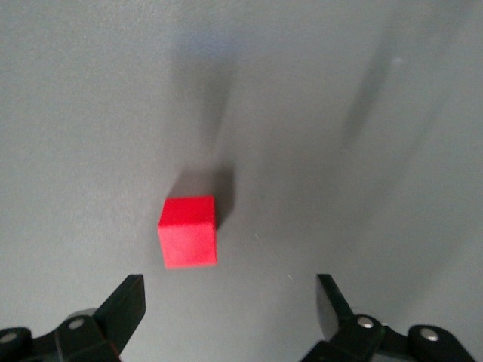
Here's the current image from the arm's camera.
grip width for the red cube: 36 mm
